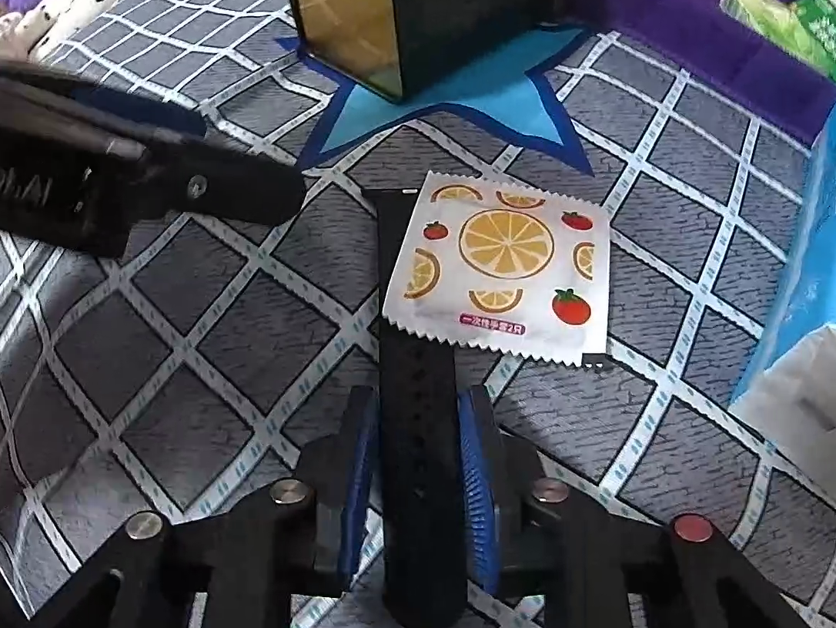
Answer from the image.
(1) Does the small fruit-printed sachet surpass 10 centimetres in width? Yes or no?
Solution: No
